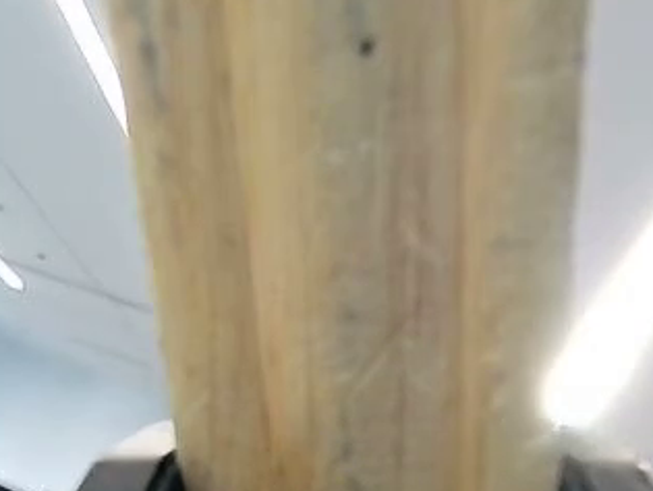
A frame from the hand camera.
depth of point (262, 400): 6.9 centimetres
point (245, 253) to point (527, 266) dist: 3.0 centimetres
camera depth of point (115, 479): 7.1 centimetres
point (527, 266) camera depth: 6.7 centimetres
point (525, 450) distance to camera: 6.7 centimetres
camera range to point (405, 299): 6.6 centimetres
